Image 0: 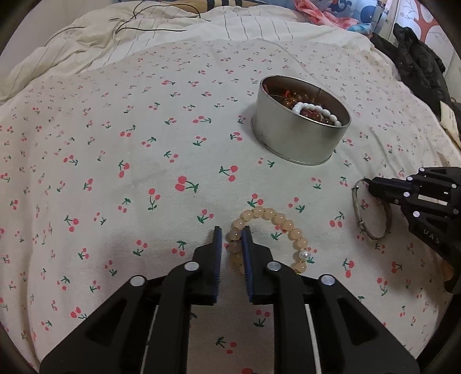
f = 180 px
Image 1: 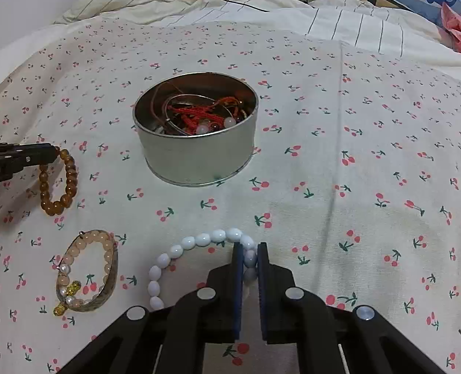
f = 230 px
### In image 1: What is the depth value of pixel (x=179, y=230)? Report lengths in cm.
14.8 centimeters

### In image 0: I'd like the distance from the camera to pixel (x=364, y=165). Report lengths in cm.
15.9 centimeters

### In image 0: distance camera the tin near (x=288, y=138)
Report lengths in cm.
14.1 centimeters

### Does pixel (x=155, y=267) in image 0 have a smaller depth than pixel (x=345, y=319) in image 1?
no

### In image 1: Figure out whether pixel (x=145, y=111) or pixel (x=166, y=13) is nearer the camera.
pixel (x=145, y=111)

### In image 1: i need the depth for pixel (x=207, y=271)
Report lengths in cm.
13.1 centimeters

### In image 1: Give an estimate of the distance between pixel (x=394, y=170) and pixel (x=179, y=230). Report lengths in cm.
17.4 centimeters

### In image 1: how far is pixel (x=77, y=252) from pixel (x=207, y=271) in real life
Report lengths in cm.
10.7 centimeters

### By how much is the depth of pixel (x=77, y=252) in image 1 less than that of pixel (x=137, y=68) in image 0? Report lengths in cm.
10.6 centimeters

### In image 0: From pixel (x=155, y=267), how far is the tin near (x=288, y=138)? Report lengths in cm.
14.6 centimeters

